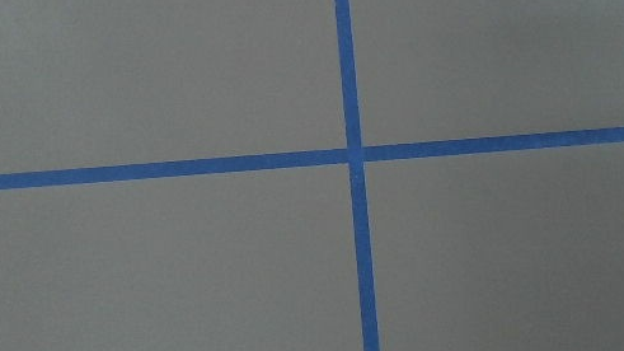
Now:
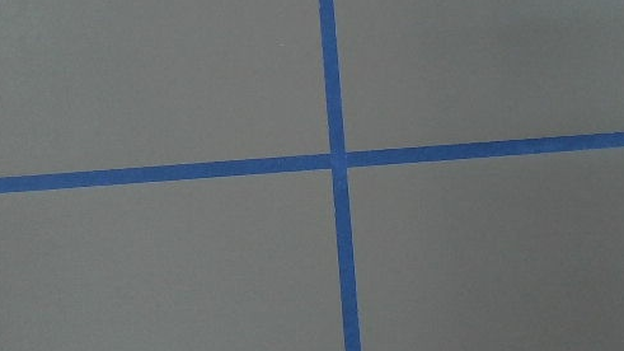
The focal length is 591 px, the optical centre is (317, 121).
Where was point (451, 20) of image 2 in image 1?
[464, 18]
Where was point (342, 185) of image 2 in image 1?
[359, 179]
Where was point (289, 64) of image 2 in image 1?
[305, 61]
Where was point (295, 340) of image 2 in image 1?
[313, 332]
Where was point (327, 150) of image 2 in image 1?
[344, 145]
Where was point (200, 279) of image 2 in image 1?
[219, 272]
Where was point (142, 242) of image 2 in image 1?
[162, 236]
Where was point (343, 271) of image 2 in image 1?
[360, 264]
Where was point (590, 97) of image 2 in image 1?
[600, 92]
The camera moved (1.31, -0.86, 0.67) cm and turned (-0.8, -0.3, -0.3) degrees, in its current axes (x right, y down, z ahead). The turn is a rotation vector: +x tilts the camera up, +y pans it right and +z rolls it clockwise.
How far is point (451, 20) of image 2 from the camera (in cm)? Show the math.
Match in image 1: (464, 18)
Lens distortion: small
Corrected for the turn = (464, 18) rotated by (0.8, 0.3, 0.3) degrees = (468, 10)
Shift in x = 468 − 451 = 17 px
Pixels from centre = 468 − 317 = 151 px
Depth = (focal length × move right − pixels from centre × move ahead) ÷ shift = (591 × 1.31 − 151 × 0.67) ÷ 17 = (774.21 − 101.17) ÷ 17 = 673.04 ÷ 17 = 39.6 cm
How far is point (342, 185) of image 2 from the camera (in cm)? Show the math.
Match in image 1: (359, 179)
Lens distortion: small
Corrected for the turn = (359, 179) rotated by (0.8, 0.3, 0.3) degrees = (362, 171)
Shift in x = 362 − 342 = 20 px
Pixels from centre = 362 − 317 = 45 px
Depth = (focal length × move right − pixels from centre × move ahead) ÷ shift = (591 × 1.31 − 45 × 0.67) ÷ 20 = (774.21 − 30.15) ÷ 20 = 744.06 ÷ 20 = 37.2 cm
